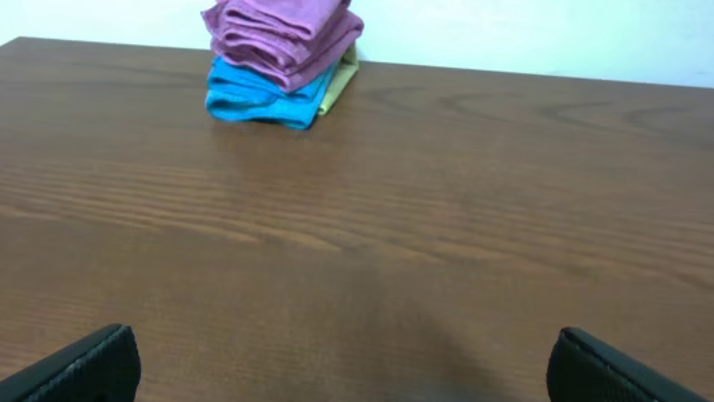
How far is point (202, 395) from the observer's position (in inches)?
9.56

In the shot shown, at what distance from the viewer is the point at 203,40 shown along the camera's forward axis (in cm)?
61.5

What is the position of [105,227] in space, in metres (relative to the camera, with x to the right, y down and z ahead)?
(-0.193, 0.020, 0.337)

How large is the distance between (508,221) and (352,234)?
0.13 meters

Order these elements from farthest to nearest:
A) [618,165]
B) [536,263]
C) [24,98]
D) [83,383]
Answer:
[24,98], [618,165], [536,263], [83,383]

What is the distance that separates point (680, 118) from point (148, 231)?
56.7 cm

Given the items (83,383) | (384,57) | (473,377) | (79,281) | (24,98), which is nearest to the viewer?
(83,383)

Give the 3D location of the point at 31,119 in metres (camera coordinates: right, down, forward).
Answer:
(-0.342, -0.085, 0.452)

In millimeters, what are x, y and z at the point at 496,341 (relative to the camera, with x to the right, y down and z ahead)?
(85, 86, 279)

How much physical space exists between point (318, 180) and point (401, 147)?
9.7cm

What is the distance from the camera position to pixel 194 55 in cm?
59.1

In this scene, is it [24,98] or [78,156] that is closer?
[78,156]

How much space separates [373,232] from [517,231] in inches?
4.44

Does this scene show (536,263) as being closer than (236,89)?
Yes

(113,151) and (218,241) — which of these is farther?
(113,151)

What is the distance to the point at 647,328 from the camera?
29.2 cm

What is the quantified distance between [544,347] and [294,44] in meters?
0.32

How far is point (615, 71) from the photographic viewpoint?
60.1 centimetres

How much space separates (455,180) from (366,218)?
0.10m

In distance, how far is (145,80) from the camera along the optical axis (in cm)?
53.0

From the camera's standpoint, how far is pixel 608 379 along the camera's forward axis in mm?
77

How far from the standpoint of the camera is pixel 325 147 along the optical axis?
43.5cm

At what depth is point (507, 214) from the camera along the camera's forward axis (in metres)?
0.37
